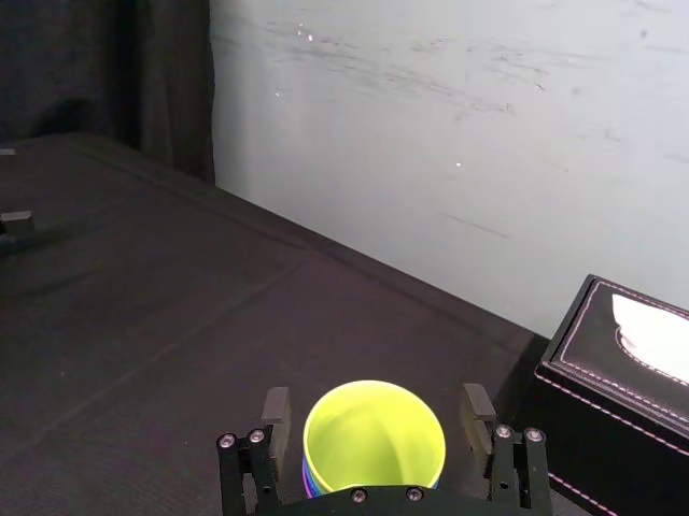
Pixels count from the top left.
As far as I can tell, the spot at 223,398 is 32.3 cm from the camera.
The spot at 230,167 sits deeper in the scene than the spot at 75,283, by 59.7 cm.
Of the spot at 252,106 and the spot at 30,257, the one nearer the lens is the spot at 30,257.
The spot at 200,87 appears at a camera distance of 78.7 cm.
From the viewpoint of this photo, the spot at 617,91 is 49.9 cm away.
